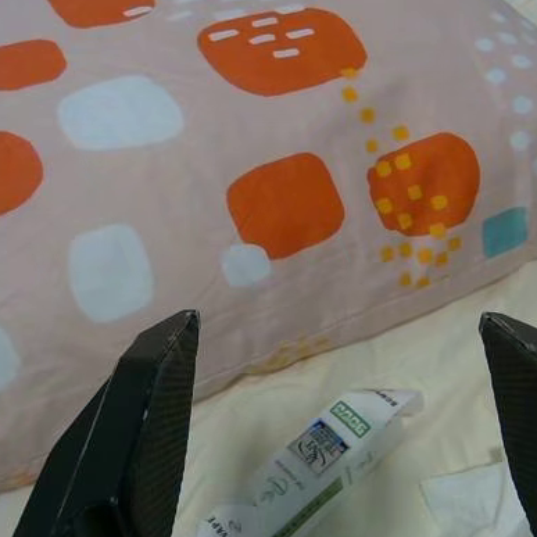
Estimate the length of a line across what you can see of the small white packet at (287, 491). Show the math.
True size ≈ 4.2 cm
Opposite edges: (263, 465), (316, 522)
Apparent size = √((316 - 263)² + (522 - 465)²) = 78 px
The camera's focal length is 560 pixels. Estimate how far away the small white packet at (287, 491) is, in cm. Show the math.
Depth = focal length × true size / apparent size = 560 × 4.2 / 78 = 30.2 cm
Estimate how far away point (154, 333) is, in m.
0.100
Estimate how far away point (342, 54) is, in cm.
32.5
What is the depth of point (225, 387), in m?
0.324
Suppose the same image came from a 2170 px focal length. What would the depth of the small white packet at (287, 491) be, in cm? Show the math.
Depth = focal length × true size / apparent size = 2170 × 4.2 / 78 = 116.8 cm
